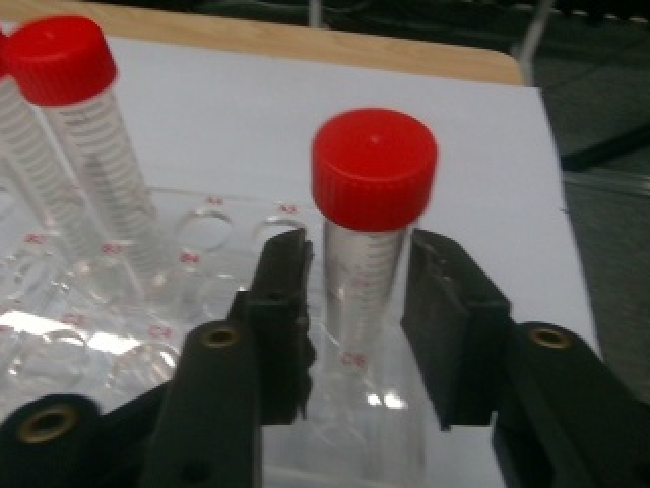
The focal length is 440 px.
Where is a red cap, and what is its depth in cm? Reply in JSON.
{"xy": [59, 62], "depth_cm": 8.9}
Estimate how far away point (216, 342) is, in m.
0.07
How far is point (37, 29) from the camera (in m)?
0.09
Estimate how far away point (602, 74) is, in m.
1.55
